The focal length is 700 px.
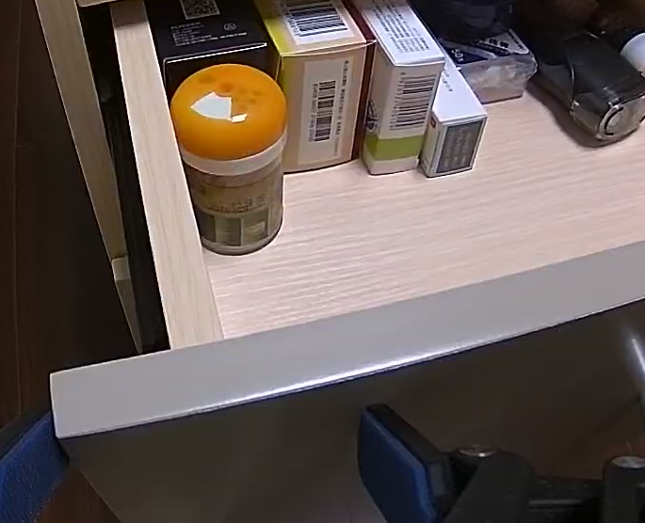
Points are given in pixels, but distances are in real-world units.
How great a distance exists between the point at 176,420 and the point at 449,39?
30.4 centimetres

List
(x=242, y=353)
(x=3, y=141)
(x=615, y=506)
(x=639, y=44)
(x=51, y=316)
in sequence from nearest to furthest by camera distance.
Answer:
1. (x=615, y=506)
2. (x=242, y=353)
3. (x=639, y=44)
4. (x=51, y=316)
5. (x=3, y=141)

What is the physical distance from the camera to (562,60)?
14.50 inches

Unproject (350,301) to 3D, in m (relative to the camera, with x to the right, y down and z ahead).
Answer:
(0.012, 0.017, 0.308)

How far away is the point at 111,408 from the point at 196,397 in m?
0.02

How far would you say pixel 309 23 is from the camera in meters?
0.30

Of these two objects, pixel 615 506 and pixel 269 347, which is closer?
pixel 615 506

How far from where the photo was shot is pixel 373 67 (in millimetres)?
308

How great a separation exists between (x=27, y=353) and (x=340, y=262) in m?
0.43

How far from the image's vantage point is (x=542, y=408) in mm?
178

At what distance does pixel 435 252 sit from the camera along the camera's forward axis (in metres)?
0.33

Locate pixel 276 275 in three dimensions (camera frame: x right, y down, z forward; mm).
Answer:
(-20, 6, 311)

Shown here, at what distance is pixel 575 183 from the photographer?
0.36 meters

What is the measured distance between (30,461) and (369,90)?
24.9 cm

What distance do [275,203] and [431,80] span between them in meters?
0.09

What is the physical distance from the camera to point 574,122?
38.1 centimetres

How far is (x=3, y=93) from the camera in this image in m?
0.82

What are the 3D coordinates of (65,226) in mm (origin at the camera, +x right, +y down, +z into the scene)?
(-271, -38, 714)

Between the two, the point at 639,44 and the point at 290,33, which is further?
the point at 639,44

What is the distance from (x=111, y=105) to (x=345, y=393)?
0.21 metres

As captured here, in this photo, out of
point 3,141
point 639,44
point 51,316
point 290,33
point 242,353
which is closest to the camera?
point 242,353

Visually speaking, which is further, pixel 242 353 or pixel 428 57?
pixel 428 57

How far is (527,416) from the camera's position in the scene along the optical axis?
178 millimetres
